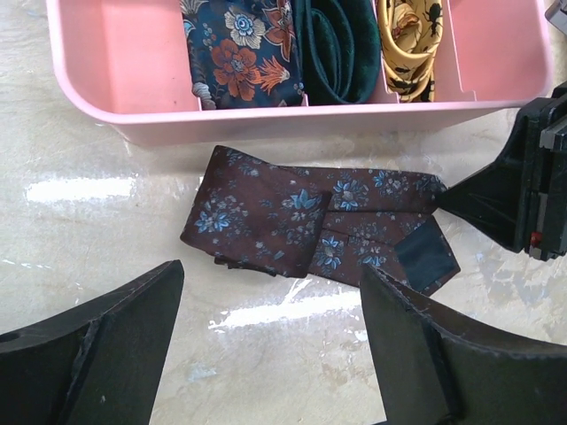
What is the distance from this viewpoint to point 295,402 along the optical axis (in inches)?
10.40

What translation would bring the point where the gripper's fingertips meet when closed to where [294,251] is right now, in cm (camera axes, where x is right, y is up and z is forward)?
(1.1, 0.2, 6.5)

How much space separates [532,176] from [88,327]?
0.229 metres

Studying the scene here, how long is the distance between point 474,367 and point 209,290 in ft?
0.707

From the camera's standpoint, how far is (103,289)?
0.772 ft

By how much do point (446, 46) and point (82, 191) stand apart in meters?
0.277

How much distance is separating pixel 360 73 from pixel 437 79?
73mm

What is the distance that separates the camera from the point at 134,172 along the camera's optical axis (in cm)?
24.5

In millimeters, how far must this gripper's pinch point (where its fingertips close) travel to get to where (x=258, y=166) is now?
83

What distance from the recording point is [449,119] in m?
0.261

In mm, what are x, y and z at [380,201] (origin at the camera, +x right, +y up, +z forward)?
(75, 11, 282)

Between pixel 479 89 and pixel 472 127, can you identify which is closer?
pixel 479 89

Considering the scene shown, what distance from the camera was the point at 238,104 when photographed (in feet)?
0.643

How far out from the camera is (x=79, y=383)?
0.075m

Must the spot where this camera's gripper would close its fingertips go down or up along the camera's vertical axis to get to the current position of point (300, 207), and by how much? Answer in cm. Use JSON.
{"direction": "up", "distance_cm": 2.9}

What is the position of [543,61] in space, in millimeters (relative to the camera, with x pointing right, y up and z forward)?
(179, 108, 240)

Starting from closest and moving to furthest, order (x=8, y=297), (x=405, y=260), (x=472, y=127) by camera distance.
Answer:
(x=8, y=297), (x=405, y=260), (x=472, y=127)

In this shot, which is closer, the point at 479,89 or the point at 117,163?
the point at 117,163

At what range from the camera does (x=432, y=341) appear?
7.8 cm

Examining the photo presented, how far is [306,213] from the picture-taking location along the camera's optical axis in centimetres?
21.3

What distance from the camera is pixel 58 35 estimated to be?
0.160 meters

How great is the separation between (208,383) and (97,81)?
0.707ft

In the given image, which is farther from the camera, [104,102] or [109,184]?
[109,184]

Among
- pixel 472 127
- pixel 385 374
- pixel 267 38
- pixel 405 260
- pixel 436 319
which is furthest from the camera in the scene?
pixel 472 127

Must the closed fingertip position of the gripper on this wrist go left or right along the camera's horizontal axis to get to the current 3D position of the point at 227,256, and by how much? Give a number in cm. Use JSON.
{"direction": "left", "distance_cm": 2.9}

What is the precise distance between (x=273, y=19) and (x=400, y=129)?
0.145m

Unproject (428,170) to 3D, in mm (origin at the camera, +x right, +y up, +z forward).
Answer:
(124, 40, 307)
